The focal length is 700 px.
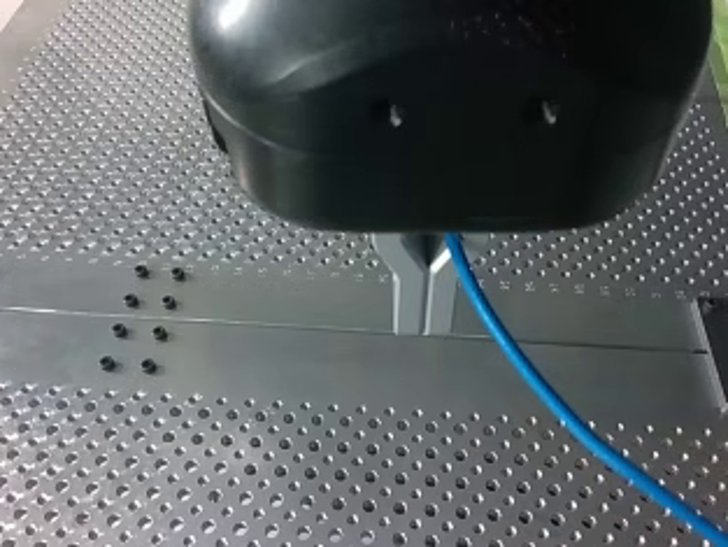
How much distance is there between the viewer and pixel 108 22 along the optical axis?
0.831 meters

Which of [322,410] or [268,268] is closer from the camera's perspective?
[322,410]

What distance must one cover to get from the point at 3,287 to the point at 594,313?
470 mm

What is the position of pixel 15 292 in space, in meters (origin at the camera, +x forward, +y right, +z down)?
(0.566, -0.277, 0.015)

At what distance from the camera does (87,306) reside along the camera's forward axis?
55.7 centimetres

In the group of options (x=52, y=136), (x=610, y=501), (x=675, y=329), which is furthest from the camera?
(x=52, y=136)

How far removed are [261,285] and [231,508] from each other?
0.187 m

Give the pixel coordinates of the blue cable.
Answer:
(552, 401)

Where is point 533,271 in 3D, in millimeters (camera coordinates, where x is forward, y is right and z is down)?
(584, 141, -2)

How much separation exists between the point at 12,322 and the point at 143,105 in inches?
11.04

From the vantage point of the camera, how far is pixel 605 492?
0.459 metres

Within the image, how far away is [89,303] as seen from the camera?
0.558 metres

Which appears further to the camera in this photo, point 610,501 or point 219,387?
point 219,387

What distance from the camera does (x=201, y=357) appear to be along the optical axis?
52.5 centimetres

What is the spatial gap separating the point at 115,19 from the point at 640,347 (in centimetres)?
68.0

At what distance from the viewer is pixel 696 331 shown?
54.6cm

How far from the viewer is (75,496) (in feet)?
1.491

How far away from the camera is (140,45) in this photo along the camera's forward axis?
0.799 metres
